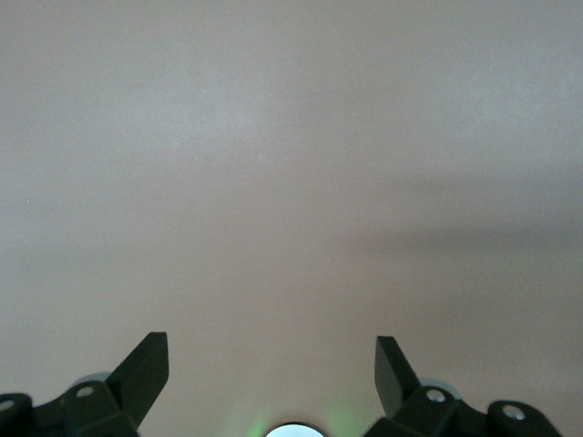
far object the point at (224,415) vs the point at (46,110) - The point at (224,415).
measured depth of the point at (338,411) - 680 mm.
camera range to the point at (372,133) - 570 mm.
range to the point at (43,246) - 647 mm.
